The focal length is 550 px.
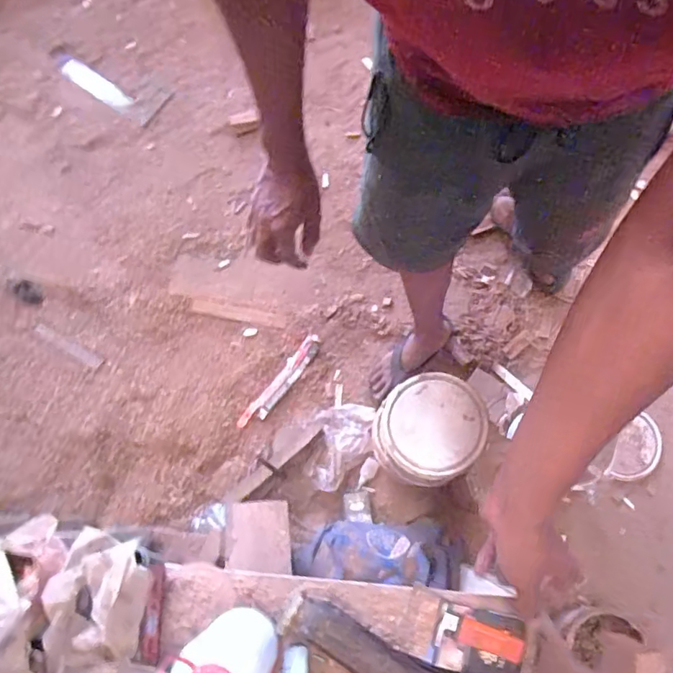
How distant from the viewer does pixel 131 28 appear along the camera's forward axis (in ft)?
6.120

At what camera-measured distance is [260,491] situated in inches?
50.35

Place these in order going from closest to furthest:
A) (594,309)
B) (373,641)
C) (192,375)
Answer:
(594,309)
(373,641)
(192,375)

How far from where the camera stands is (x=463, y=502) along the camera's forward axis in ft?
3.579

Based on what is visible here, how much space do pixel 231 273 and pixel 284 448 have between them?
20.29 inches

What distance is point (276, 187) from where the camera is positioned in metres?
0.690

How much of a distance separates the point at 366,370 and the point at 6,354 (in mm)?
924

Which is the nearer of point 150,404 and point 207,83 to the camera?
point 150,404

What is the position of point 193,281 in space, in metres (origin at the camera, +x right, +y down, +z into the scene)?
(-0.380, -0.137, 1.540)

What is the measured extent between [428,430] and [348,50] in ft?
4.152

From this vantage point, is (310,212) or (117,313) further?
(117,313)

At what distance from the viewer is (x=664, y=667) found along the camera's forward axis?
1205mm

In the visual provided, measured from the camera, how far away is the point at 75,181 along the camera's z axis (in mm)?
1692

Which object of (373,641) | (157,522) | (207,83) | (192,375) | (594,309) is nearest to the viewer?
(594,309)

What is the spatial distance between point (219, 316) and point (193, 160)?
20.11 inches

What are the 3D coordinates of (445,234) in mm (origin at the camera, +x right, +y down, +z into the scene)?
(187, -166, 941)

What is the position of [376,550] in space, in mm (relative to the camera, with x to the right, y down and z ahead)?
(83, 441, 1072)

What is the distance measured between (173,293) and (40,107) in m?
0.788

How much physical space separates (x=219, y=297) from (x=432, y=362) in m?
0.593

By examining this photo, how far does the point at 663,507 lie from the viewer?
1.312 metres

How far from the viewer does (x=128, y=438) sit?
52.79 inches

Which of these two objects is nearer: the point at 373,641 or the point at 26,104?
the point at 373,641

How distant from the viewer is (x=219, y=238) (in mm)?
1587
